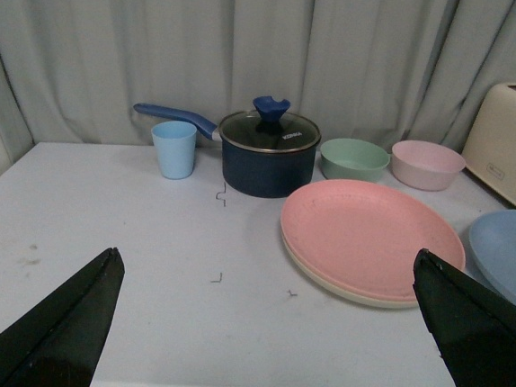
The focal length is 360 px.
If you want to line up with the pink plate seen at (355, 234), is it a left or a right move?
That's right.

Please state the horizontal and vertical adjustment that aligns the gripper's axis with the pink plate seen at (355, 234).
It's 16.8 cm to the right and 24.8 cm down in the gripper's frame.

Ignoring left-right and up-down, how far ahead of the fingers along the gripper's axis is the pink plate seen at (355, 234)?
Something like 31.1 cm.

